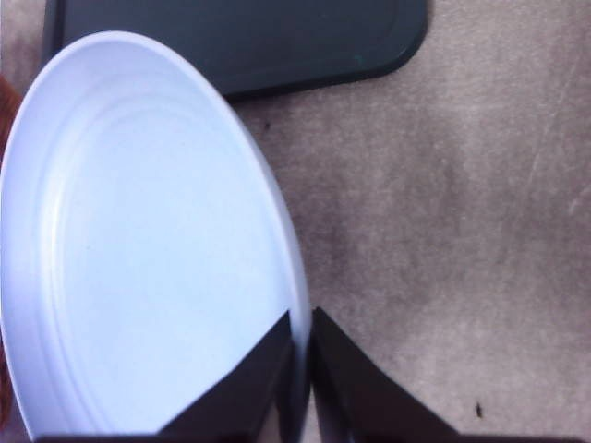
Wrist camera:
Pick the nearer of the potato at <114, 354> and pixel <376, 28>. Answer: Can't see any potato
Point to a flat black rectangular tray. Answer: <241, 41>
Need the camera-distance difference: pixel <359, 84> minus pixel <355, 379>. [cm] Number only. Answer: 12.3
